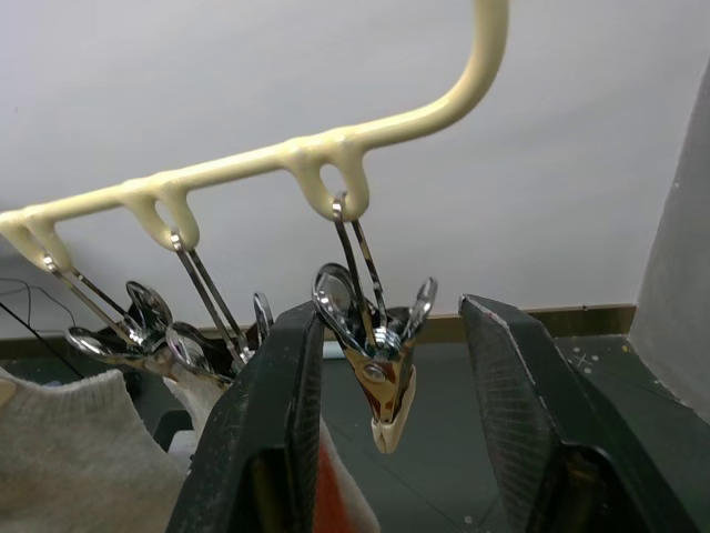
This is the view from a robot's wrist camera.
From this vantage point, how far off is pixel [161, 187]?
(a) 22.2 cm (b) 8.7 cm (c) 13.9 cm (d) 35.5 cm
(c)
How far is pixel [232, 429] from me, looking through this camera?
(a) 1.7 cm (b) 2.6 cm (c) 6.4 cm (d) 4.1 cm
(c)
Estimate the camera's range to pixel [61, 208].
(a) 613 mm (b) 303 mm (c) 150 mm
(c)
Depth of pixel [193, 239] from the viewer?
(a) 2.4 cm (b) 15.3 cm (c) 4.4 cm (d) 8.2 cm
(b)
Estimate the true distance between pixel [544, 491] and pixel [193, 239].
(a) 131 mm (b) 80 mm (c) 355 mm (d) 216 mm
(a)
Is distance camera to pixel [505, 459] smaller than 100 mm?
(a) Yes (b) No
(a)
